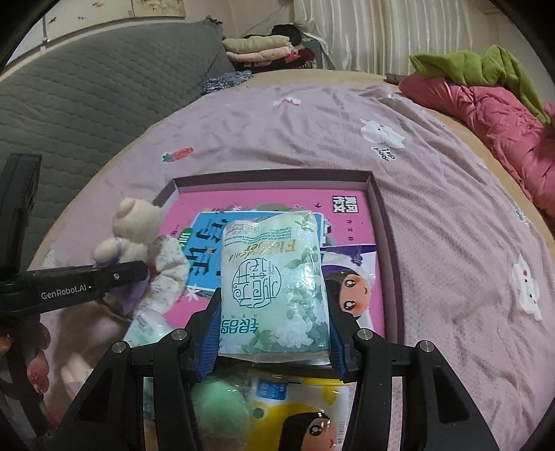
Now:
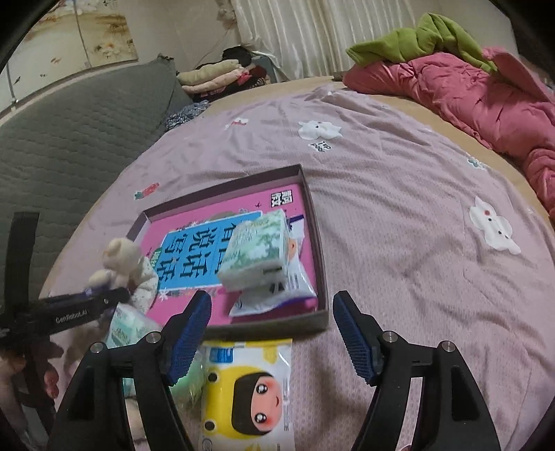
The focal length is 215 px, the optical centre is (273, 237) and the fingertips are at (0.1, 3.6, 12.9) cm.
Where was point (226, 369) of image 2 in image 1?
[276, 406]
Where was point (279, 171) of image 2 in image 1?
[346, 173]
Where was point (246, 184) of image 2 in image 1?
[304, 176]
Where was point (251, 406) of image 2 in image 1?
[302, 447]
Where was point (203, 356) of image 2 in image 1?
[247, 385]
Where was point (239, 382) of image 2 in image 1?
[290, 421]
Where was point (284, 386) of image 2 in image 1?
[340, 429]
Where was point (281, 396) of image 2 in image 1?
[336, 439]
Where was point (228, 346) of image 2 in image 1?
[281, 381]
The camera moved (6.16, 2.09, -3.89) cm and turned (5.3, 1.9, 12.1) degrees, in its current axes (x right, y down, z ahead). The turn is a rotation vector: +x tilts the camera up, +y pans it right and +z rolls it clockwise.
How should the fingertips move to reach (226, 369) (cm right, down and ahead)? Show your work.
In image 1: (276, 406)
Lens distortion: too large to triangulate
Depth by eye ≈ 14.5 cm
Right of the camera ≈ -3.8 cm
Down from the camera ≈ 10.5 cm
Offset = (right, down, depth) - fingertips = (-3.8, 10.5, 14.5) - (0.1, 3.6, 12.9) = (-3.9, 6.9, 1.6) cm
Is that point where the fingertips would close? no
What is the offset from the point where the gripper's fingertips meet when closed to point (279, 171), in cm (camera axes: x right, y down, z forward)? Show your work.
In image 1: (346, 173)
Lens distortion: too large to triangulate
Depth by eye ≈ 30.9 cm
Right of the camera ≈ 0.8 cm
Down from the camera ≈ -9.8 cm
Offset = (right, down, depth) - fingertips = (0.8, -9.8, 30.9) - (0.1, 3.6, 12.9) = (0.7, -13.4, 18.0) cm
Is that point where the fingertips would close? no
